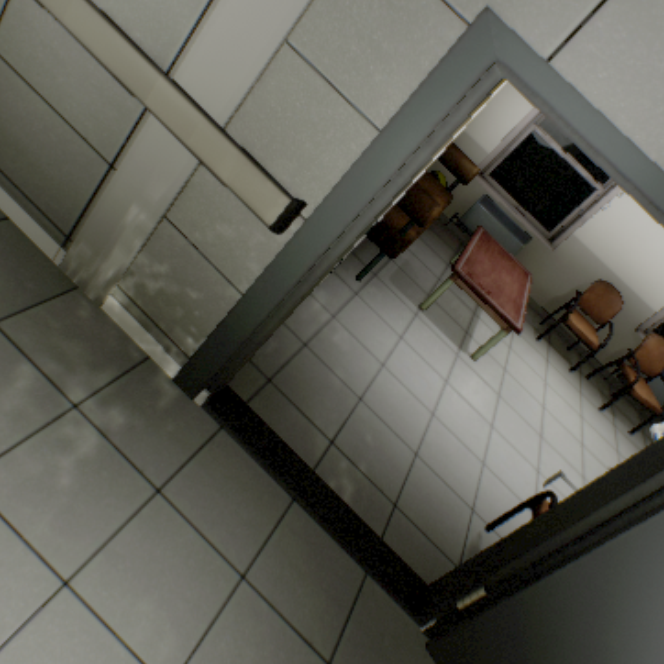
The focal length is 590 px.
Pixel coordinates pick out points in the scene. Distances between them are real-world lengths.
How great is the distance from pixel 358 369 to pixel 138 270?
174cm

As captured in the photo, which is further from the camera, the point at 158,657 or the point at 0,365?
the point at 0,365

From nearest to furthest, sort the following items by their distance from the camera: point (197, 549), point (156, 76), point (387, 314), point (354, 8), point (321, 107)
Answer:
point (354, 8)
point (321, 107)
point (156, 76)
point (197, 549)
point (387, 314)

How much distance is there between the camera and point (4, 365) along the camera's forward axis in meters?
2.50

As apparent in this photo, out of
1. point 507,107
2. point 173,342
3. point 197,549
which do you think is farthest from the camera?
point 507,107

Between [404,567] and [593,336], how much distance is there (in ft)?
14.2

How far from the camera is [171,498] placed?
2614 millimetres

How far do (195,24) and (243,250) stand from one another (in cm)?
94

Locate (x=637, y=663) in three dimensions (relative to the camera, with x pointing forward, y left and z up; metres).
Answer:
(2.39, -1.19, -1.26)

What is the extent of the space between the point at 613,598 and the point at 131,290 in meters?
2.48

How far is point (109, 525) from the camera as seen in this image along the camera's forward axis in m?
2.38

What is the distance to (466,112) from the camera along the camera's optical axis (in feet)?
6.58

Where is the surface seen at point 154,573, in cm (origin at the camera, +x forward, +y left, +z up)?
(239, 66, -89)

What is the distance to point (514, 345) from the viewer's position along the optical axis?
6.10 metres

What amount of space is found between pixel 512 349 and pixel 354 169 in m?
4.26

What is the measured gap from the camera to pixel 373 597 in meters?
2.96

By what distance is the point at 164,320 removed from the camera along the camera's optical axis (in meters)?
2.90

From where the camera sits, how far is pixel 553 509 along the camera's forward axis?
107 inches

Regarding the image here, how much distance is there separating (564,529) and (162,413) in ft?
6.04

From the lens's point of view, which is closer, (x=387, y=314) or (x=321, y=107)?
(x=321, y=107)

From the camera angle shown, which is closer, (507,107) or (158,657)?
(158,657)

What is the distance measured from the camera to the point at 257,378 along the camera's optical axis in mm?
3388

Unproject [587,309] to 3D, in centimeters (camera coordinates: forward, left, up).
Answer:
(672, -299, 29)
